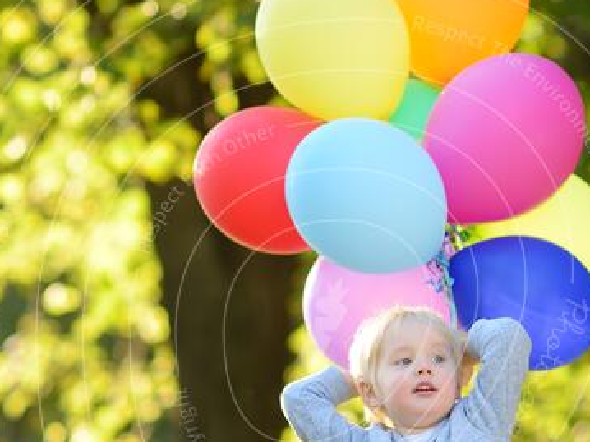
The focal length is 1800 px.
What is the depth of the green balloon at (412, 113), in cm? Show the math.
Edge pixels: (427, 83), (404, 132)
Physical span ≈ 15.6 cm
Span in pixels = sqrt((427 - 404)^2 + (132 - 83)^2) = 54 px
Distance from the camera = focal length * physical span / span in pixels = 1800 * 15.6 / 54 = 520.0 cm
